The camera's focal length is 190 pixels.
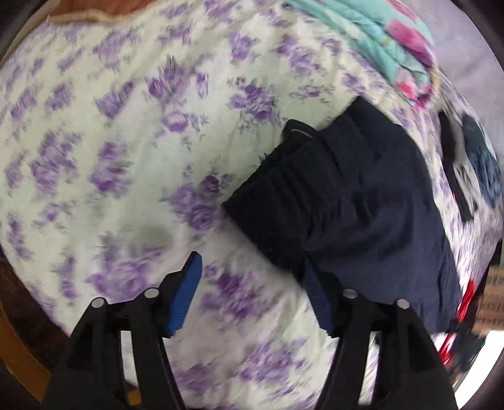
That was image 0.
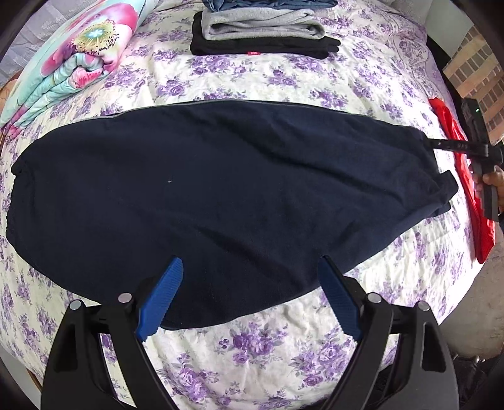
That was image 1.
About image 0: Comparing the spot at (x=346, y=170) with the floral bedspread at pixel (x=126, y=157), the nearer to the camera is the floral bedspread at pixel (x=126, y=157).
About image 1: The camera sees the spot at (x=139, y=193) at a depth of 16.8 cm.
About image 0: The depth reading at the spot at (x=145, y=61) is 13.5 cm.
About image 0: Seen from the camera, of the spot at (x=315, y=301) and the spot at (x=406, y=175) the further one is the spot at (x=406, y=175).
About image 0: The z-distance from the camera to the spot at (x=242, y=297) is 14.9 cm.
